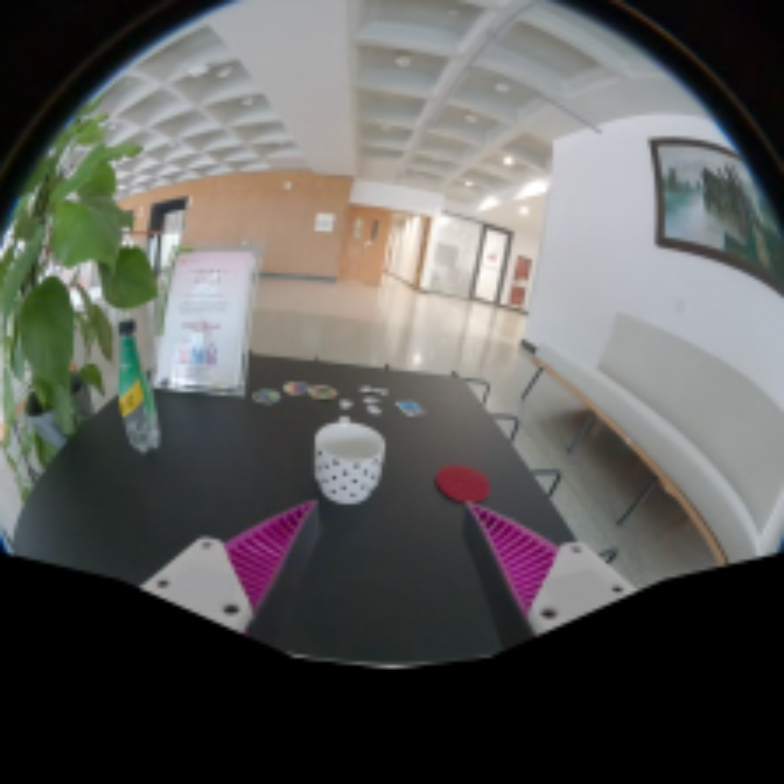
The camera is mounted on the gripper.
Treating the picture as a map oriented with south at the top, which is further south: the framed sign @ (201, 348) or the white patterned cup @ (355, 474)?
the framed sign
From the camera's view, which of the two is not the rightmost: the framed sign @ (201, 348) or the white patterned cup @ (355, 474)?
the framed sign
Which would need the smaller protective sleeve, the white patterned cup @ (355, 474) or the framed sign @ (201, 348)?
the white patterned cup
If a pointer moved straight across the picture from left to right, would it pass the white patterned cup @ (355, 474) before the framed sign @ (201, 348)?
no
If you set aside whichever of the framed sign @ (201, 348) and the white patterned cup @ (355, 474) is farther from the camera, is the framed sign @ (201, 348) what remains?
no
